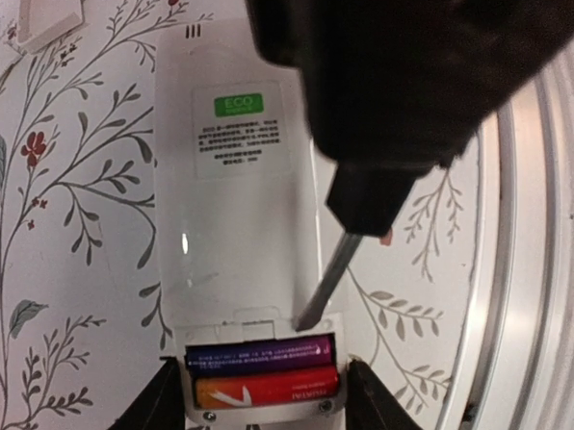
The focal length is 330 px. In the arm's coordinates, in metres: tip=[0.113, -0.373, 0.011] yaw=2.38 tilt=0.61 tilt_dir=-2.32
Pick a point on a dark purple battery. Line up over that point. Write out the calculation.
Dark purple battery: pixel (249, 358)
Where the gripper would land: (264, 378)
Gap right in the picture ≈ -0.004 m
Gap up in the picture ≈ 0.009 m
Picture right, in the arm's axes = (cos(yaw), sin(yaw)) = (cos(2.38), sin(2.38)) = (-0.724, 0.690)
Picture up, in the arm's axes = (-sin(yaw), cos(yaw)) = (-0.690, -0.724)
Move = gap right · picture right + gap up · picture up = -0.004 · (-0.724, 0.690) + 0.009 · (-0.690, -0.724) = (-0.003, -0.009) m
Goal = tip + move = (0.113, -0.373) + (-0.003, -0.009) = (0.110, -0.382) m
Length of the move = √((-0.003)² + (-0.009)²) = 0.009 m
Lined up to begin with (within 0.02 m)? 0.009 < 0.02, so yes
